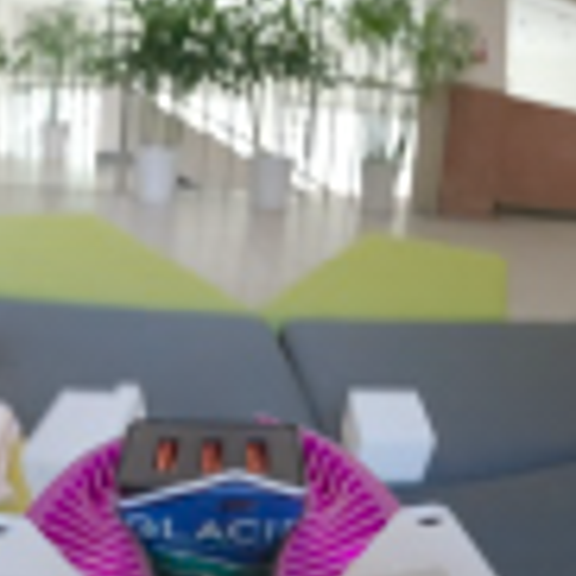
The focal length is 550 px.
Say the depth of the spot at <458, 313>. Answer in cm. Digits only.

110.7

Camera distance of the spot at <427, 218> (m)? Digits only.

4.462

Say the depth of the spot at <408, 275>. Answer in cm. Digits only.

132.4

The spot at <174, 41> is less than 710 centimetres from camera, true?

Yes

